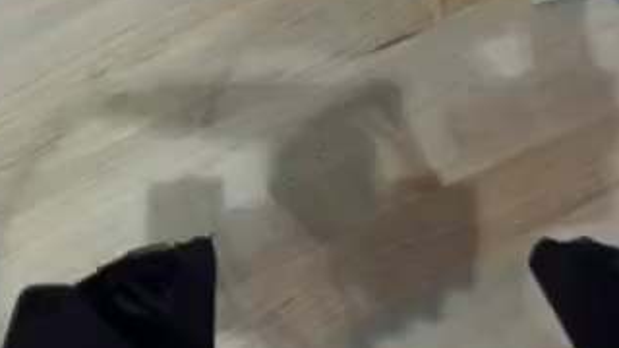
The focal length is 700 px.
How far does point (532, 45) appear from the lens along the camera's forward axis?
0.444m

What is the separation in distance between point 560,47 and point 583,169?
2.91 inches

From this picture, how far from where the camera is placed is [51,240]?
1.321ft

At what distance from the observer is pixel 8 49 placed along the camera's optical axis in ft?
1.321

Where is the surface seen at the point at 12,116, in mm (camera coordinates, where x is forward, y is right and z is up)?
(402, -176, 34)

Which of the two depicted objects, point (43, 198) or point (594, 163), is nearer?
point (43, 198)

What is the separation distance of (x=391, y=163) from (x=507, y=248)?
86 mm

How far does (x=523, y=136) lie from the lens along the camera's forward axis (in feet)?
1.451

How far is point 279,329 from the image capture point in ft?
1.375

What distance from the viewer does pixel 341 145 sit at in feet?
1.403

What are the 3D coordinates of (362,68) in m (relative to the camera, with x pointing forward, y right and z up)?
(0.431, 0.031, 0.063)

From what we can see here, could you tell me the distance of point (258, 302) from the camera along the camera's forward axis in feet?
1.371

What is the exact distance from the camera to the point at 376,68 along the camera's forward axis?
43.2 centimetres

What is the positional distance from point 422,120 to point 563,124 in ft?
0.276

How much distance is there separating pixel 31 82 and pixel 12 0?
0.049 metres

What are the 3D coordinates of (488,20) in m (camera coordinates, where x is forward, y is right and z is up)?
(0.441, 0.104, 0.091)

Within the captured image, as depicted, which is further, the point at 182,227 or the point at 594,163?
the point at 594,163

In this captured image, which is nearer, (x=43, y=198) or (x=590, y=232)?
(x=43, y=198)

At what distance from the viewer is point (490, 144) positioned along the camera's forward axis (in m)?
0.439

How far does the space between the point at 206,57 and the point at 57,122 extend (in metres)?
0.097

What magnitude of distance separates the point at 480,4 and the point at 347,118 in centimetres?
10.4
